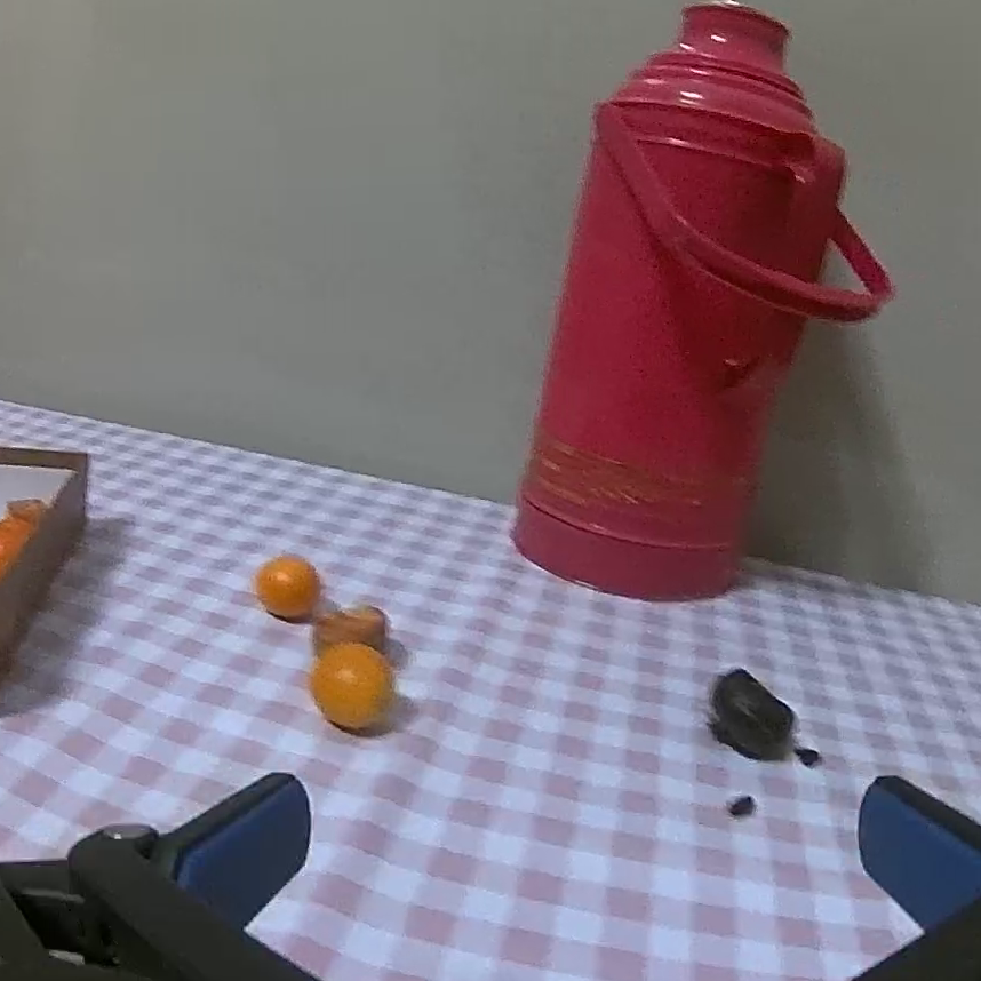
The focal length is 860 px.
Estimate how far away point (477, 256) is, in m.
0.610
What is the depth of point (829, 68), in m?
0.530
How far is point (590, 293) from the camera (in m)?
0.482
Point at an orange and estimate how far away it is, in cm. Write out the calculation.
Location: (350, 685)
Opposite edges: (341, 727), (362, 644)
Size in pixels = sqrt((362 - 341)**2 + (727 - 644)**2) = 86 px
Actual size ~ 3.4 cm
Distance = focal length * actual size / size in pixels = 860 * 3.4 / 86 = 34.0 cm
